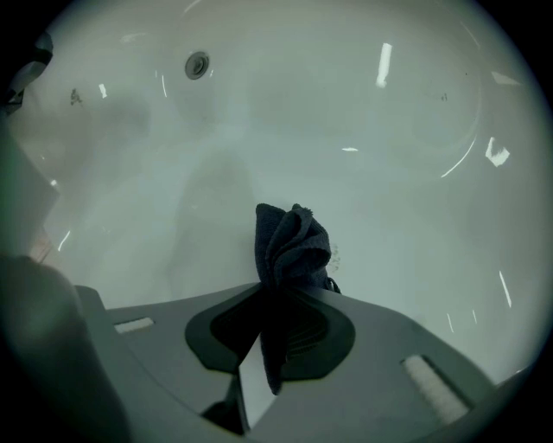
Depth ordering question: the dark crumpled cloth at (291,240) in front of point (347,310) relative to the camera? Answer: Nope.
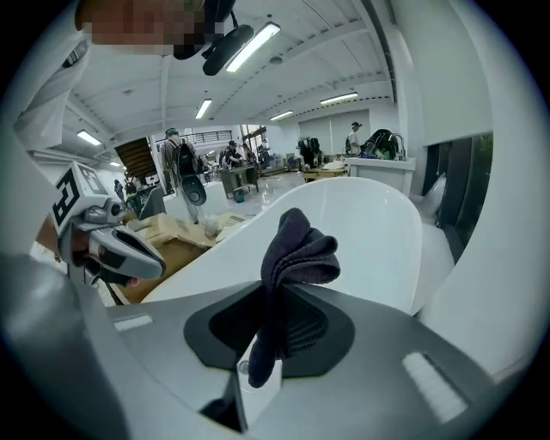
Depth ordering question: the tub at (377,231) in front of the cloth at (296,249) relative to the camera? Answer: Nope.
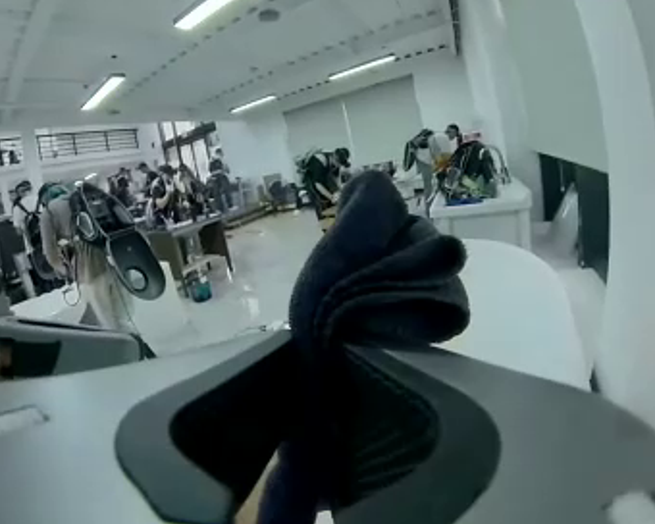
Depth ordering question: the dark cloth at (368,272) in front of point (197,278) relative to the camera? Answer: Yep.
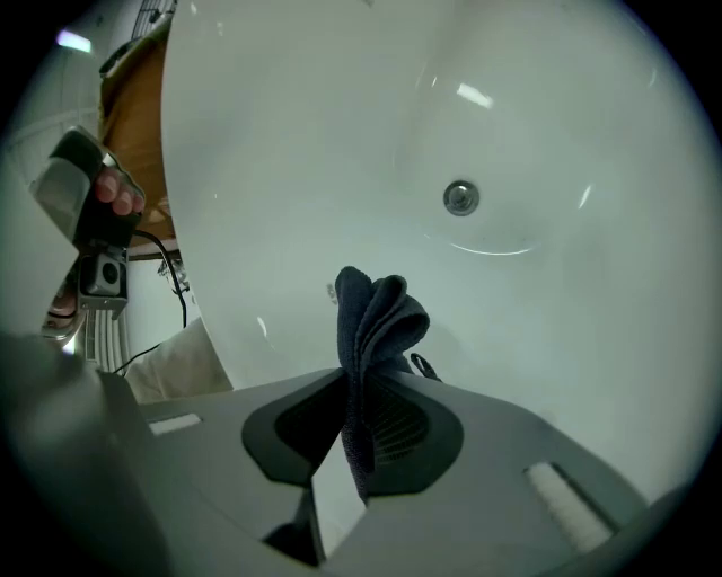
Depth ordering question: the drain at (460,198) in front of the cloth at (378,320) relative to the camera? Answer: Nope.
